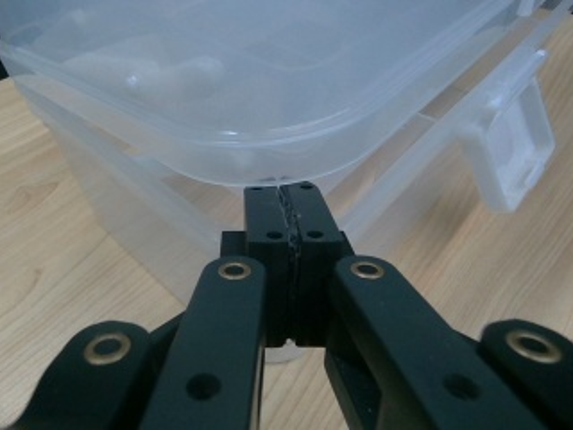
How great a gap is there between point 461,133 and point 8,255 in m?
0.26

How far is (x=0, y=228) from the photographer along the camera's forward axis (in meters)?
0.24

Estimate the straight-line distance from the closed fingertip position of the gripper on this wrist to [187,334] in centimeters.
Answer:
5.7

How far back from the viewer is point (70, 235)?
0.24 m

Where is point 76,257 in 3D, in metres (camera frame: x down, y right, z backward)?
(0.026, -0.129, -0.227)

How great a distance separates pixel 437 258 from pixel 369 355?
7.43 inches

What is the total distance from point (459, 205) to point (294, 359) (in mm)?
153

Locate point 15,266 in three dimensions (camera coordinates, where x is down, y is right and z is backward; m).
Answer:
(0.031, -0.165, -0.221)

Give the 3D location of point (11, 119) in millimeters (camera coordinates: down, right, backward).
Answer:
(-85, -244, -322)

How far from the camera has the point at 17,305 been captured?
20.3cm

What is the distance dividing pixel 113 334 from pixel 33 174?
274mm

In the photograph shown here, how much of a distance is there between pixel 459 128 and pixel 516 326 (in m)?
0.13

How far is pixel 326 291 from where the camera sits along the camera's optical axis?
87mm

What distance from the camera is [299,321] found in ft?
0.29

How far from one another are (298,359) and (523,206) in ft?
0.60

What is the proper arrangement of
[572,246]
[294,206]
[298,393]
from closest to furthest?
[294,206], [298,393], [572,246]

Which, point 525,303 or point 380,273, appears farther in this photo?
point 525,303

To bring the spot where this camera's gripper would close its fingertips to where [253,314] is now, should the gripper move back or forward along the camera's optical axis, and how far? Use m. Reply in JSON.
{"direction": "back", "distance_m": 0.047}

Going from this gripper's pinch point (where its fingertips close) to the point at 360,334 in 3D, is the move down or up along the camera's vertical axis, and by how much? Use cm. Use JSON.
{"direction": "down", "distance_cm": 1.8}

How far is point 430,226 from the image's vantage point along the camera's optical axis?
0.25m

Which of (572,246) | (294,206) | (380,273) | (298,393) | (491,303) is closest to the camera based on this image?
(380,273)

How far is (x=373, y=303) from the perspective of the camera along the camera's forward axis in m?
0.07

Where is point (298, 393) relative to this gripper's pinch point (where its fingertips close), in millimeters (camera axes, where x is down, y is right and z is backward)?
(82, 6, -71)

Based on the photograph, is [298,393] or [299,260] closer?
[299,260]

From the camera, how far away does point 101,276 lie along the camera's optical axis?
21.8 cm

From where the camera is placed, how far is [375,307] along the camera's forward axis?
0.07 metres
